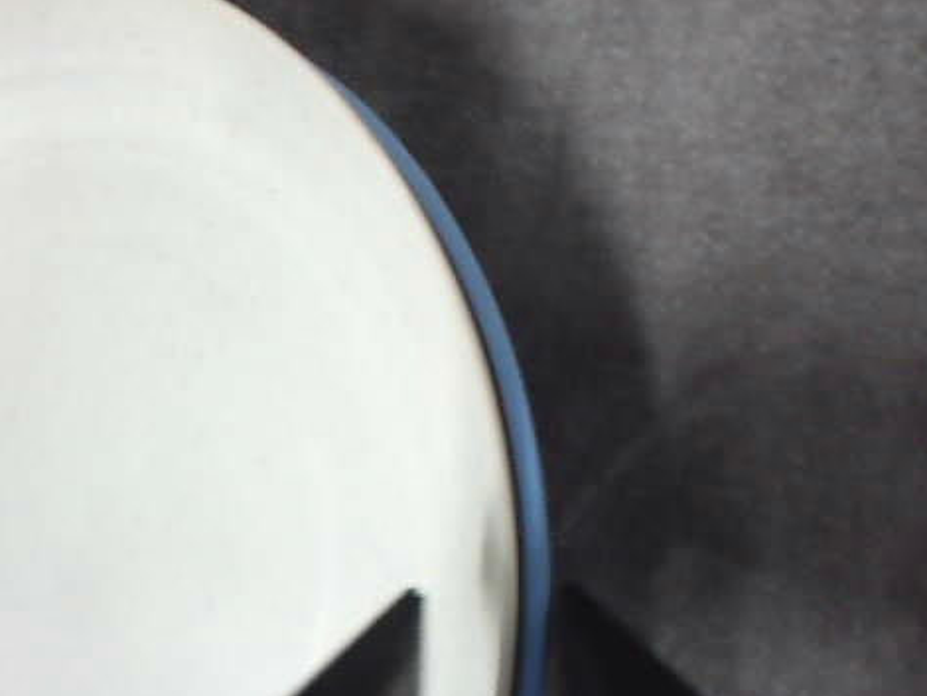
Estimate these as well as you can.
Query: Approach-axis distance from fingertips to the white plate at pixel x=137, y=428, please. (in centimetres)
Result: 5.3 centimetres
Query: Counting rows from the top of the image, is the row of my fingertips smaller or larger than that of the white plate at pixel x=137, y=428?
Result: larger
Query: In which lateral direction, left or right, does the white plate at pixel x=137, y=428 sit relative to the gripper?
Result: left
